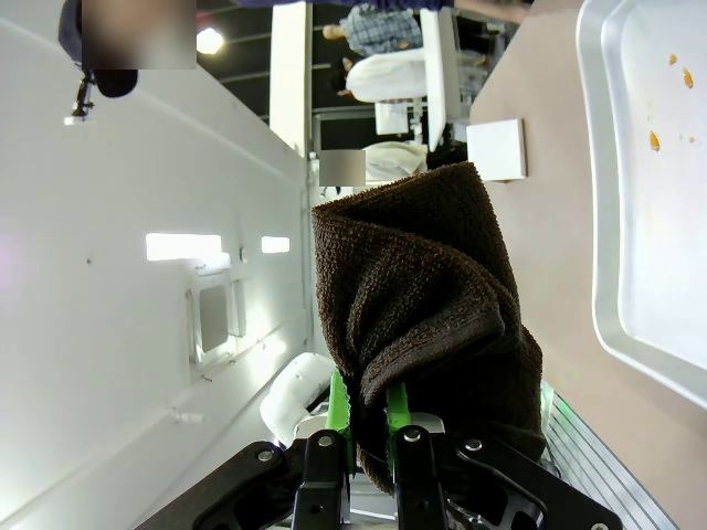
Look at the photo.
true distance point (204, 299) to point (481, 146)	2.7 m
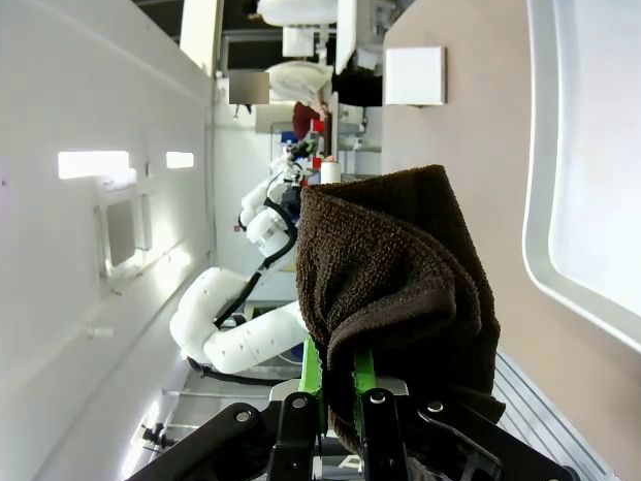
true distance point (174, 209) to point (18, 358)	2.7 m
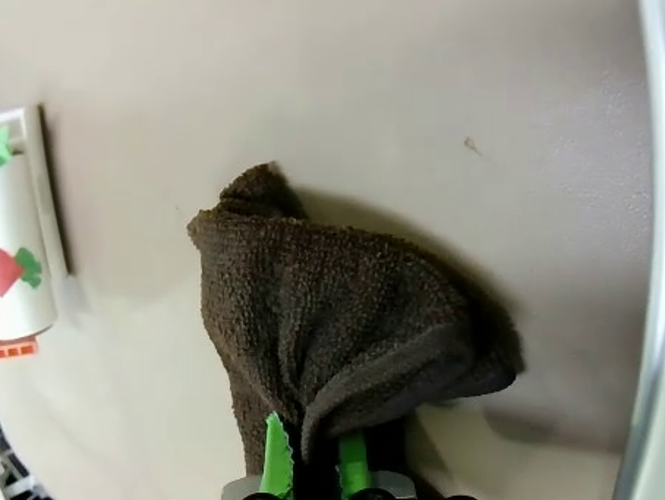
true distance point (32, 35) to point (664, 403)	0.3 m
